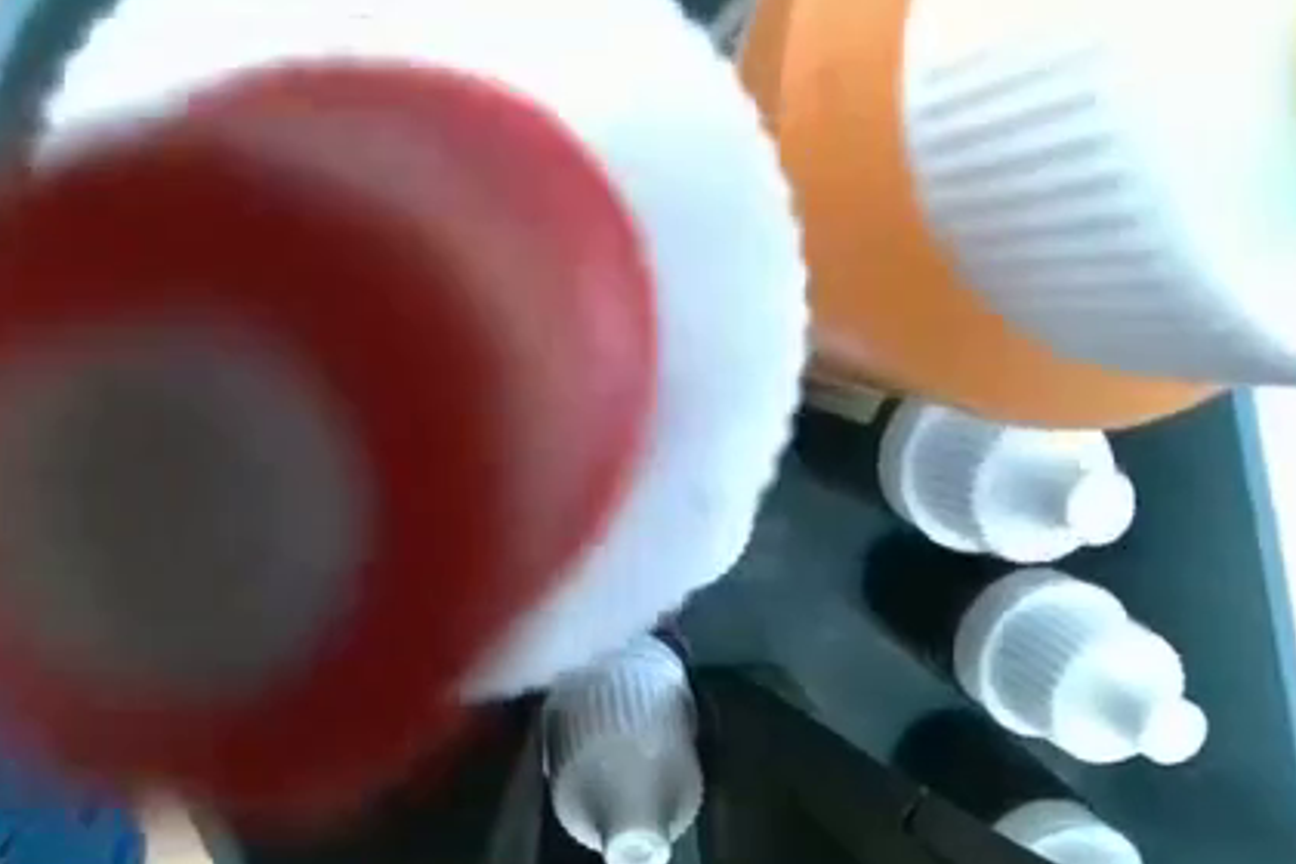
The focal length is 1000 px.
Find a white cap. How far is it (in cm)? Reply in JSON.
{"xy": [1069, 668], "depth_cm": 10.0}
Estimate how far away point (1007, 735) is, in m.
0.135
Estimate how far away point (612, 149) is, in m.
0.030
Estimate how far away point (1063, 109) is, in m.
0.035
